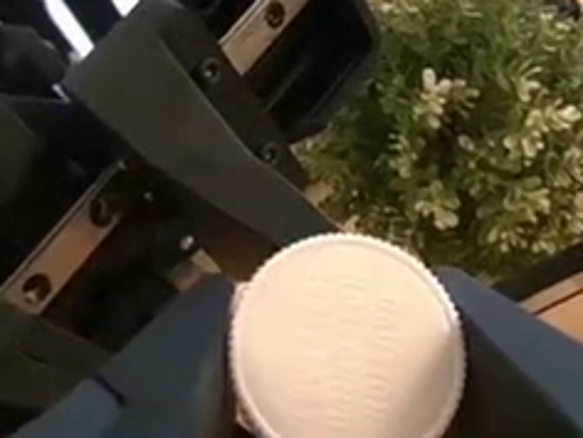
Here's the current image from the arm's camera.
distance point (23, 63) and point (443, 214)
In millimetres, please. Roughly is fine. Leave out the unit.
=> 219
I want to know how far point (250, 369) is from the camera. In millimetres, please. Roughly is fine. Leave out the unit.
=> 87
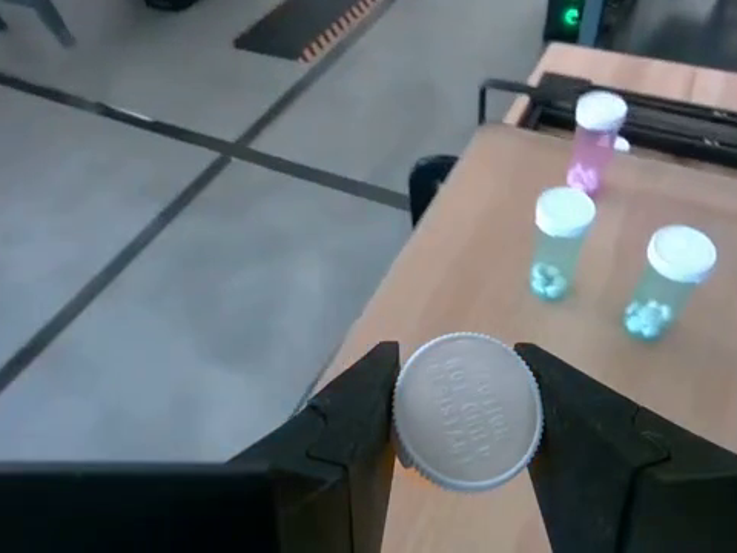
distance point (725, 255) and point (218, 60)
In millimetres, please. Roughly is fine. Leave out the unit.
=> 2522
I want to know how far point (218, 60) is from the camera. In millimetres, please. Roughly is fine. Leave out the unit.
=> 2398
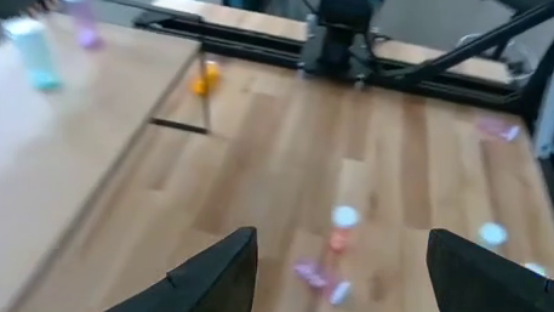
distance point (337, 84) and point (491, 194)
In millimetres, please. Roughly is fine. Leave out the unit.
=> 325
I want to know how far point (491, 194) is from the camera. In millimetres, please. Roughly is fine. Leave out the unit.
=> 548
